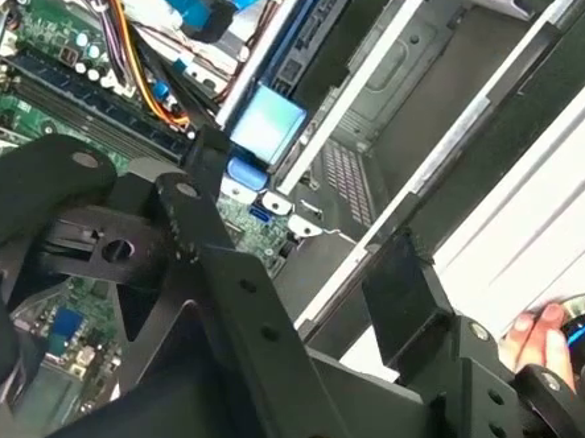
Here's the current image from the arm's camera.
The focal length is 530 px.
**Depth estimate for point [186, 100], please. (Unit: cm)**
The camera is separated from point [186, 100] by 29.2 cm.

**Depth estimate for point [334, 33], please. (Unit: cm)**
The camera is separated from point [334, 33] by 20.1 cm.

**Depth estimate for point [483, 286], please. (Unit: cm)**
The camera is separated from point [483, 286] by 43.6 cm.

